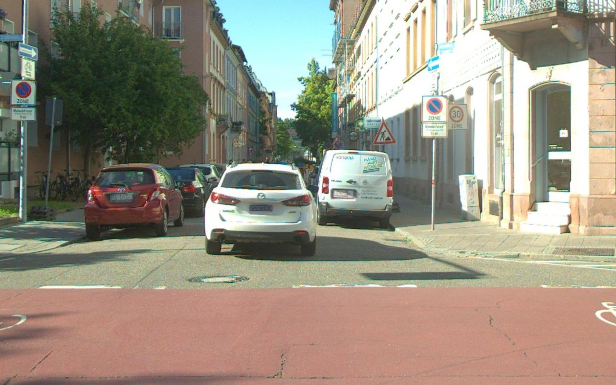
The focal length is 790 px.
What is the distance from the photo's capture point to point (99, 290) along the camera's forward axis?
917 centimetres

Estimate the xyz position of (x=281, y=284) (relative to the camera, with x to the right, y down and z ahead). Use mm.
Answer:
(-311, 1057, 9584)

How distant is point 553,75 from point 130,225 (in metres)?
9.58

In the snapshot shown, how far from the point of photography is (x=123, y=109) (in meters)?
29.0

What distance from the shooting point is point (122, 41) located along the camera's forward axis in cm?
3172

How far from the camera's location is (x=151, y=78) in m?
29.6

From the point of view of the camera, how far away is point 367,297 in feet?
27.7

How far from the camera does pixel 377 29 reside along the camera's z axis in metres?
46.6

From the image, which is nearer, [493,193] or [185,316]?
[185,316]

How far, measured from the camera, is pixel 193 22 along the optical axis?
55004mm

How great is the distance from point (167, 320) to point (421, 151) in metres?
24.7

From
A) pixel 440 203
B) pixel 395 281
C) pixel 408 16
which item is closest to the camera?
pixel 395 281

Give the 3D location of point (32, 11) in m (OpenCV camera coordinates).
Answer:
(-10.43, -6.53, 30.12)

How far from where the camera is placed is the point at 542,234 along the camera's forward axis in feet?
51.9

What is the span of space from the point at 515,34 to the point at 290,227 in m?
7.84

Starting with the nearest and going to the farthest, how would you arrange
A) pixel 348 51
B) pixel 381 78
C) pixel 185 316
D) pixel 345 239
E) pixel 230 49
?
1. pixel 185 316
2. pixel 345 239
3. pixel 381 78
4. pixel 348 51
5. pixel 230 49

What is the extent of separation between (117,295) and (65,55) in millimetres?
23197

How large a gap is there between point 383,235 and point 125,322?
35.7ft

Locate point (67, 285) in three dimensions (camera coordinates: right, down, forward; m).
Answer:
(-2.86, 1.05, 9.59)

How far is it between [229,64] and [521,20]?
63.6 metres

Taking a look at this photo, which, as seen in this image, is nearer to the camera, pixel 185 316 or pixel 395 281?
pixel 185 316

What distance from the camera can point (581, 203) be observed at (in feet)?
52.4

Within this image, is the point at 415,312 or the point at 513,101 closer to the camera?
the point at 415,312
